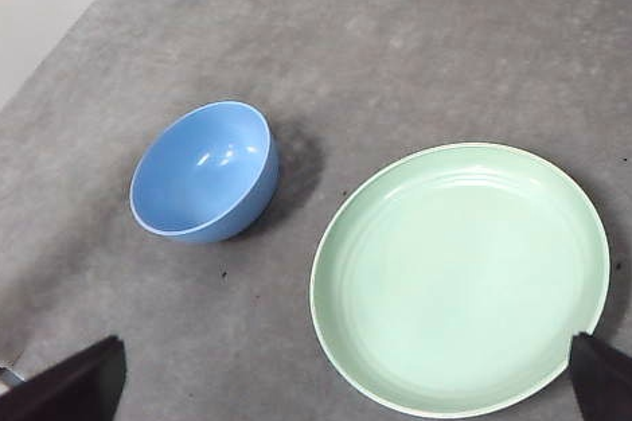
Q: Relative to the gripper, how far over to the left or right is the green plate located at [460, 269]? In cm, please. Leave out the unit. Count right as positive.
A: 7.8
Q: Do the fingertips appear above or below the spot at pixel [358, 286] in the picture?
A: below
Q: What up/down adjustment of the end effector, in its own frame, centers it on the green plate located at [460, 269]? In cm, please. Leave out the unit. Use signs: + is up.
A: -11.9
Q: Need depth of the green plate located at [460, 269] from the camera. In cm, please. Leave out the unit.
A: 41.9
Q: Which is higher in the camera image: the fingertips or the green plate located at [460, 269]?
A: the green plate located at [460, 269]
